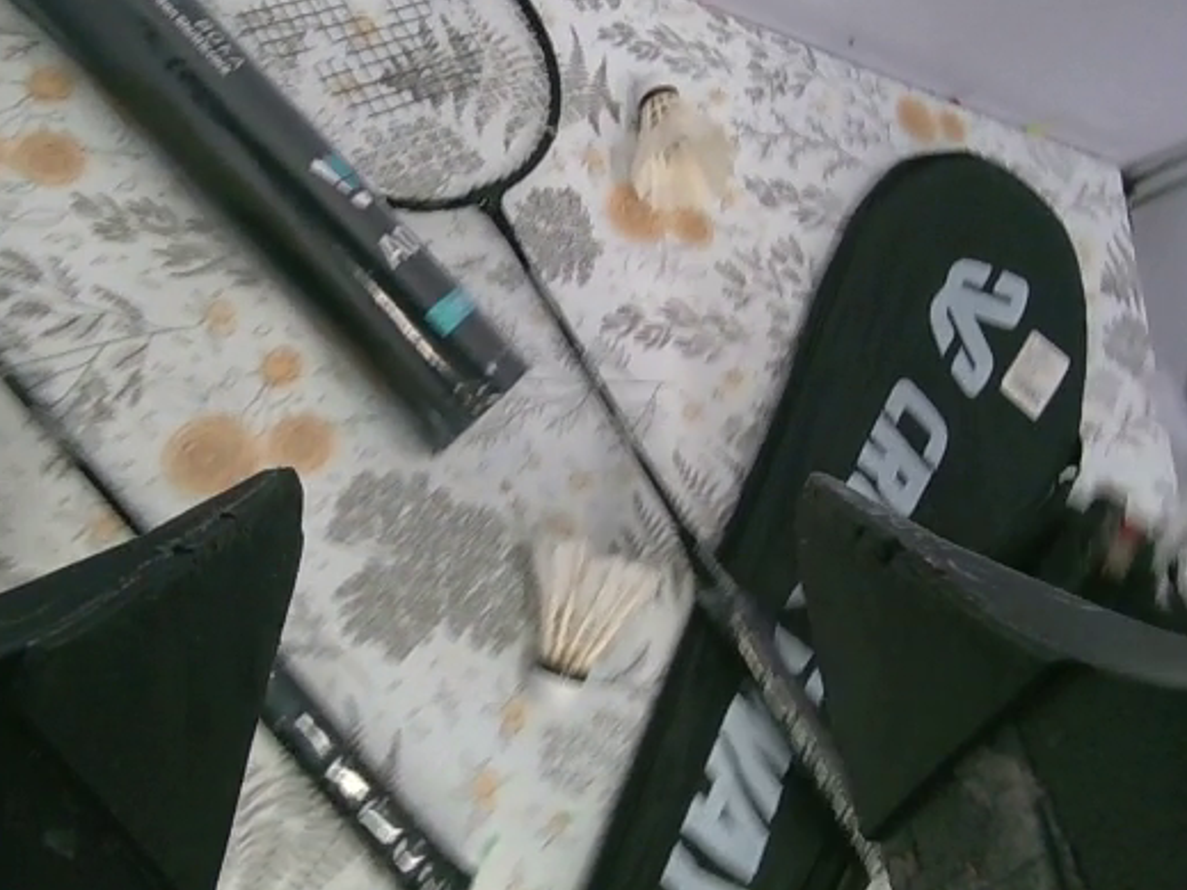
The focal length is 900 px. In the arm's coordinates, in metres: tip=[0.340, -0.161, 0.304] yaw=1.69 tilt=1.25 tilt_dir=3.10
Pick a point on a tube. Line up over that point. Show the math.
Tube: pixel (232, 142)
Spot straight below the gripper: (272, 620)
Offset right in the picture ≈ -0.049 m
Offset up in the picture ≈ 0.199 m
Picture right, in the arm's axes = (cos(yaw), sin(yaw)) = (cos(1.69), sin(1.69)) = (-0.119, 0.993)
Picture up, in the arm's axes = (-sin(yaw), cos(yaw)) = (-0.993, -0.119)
Move = offset right · picture right + offset up · picture up = -0.049 · (-0.119, 0.993) + 0.199 · (-0.993, -0.119) = (-0.192, -0.072) m
New position = tip + move = (0.340, -0.161) + (-0.192, -0.072) = (0.148, -0.233) m
Length of the move = √((-0.192)² + (-0.072)²) = 0.205 m
Lined up to begin with (within 0.02 m)? 0.205 ≥ 0.02, so no
